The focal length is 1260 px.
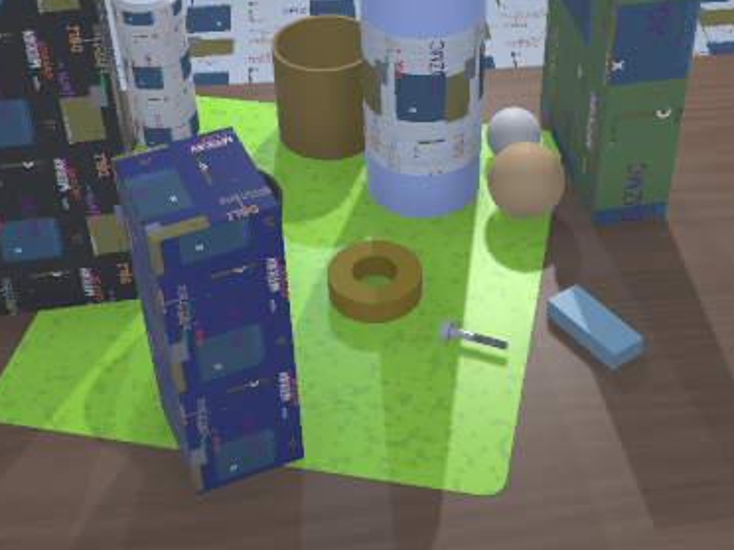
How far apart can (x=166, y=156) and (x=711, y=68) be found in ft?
1.929

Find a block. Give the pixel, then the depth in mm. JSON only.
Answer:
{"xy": [594, 326], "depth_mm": 837}

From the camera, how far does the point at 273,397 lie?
0.732 meters

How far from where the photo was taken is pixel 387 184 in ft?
3.081

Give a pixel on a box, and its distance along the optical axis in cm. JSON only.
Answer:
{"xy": [618, 46], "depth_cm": 83.3}

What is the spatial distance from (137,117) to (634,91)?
1.287 ft

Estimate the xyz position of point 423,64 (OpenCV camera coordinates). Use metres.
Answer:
(0.038, -0.143, 0.858)

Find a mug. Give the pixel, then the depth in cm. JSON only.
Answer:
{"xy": [320, 95], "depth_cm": 96.5}

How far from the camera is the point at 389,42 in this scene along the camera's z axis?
855 millimetres

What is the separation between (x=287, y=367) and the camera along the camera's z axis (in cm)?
72.1

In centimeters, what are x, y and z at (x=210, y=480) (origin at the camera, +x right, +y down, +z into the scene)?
(-9.4, 12.2, 75.5)

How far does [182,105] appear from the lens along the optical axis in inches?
39.27

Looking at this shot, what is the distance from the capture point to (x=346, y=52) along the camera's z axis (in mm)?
1028

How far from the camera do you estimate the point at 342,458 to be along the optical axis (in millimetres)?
778

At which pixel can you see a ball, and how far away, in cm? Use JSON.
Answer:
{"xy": [525, 180], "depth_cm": 90.4}

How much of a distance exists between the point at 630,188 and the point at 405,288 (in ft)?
0.618

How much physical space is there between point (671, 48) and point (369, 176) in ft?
0.801

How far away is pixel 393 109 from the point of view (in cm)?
89.0
